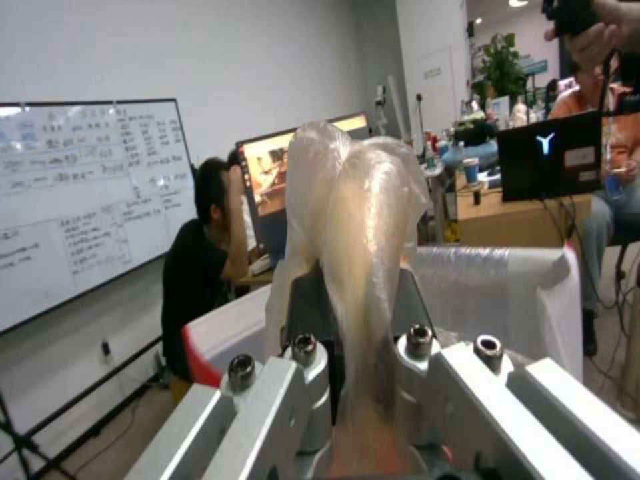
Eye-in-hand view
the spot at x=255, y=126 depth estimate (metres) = 3.50
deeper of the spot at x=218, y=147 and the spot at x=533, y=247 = spot at x=218, y=147
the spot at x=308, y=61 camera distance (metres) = 4.55
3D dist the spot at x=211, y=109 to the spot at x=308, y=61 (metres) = 2.04
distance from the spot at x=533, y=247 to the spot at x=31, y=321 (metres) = 2.54
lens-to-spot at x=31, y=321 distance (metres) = 1.77
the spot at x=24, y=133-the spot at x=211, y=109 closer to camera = spot at x=24, y=133
